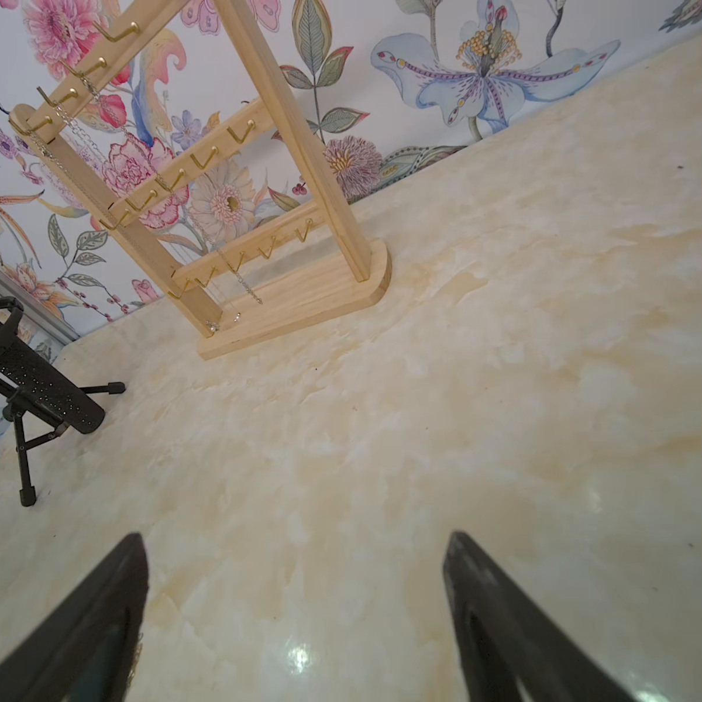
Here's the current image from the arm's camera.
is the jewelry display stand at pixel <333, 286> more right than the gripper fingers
Yes.
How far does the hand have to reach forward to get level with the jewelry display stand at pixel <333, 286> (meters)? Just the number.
0.320
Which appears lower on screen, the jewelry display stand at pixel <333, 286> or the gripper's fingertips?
The gripper's fingertips.
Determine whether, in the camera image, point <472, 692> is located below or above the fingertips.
Below.
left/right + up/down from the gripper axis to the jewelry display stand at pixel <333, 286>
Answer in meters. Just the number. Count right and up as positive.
(0.036, -0.049)
